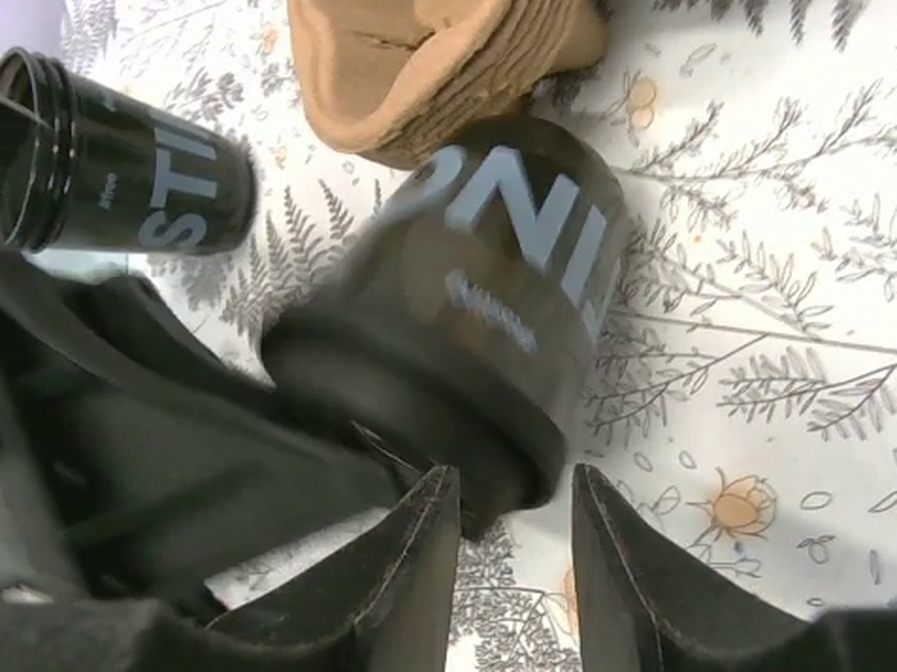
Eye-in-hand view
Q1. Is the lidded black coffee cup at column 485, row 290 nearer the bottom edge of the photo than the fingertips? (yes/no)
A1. No.

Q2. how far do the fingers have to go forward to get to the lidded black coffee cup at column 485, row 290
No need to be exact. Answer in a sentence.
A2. Ignoring sideways offset, the lidded black coffee cup at column 485, row 290 is ahead of the fingertips along the tool axis by 5 centimetres.

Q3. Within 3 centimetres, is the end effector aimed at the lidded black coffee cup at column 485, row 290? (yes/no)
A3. yes

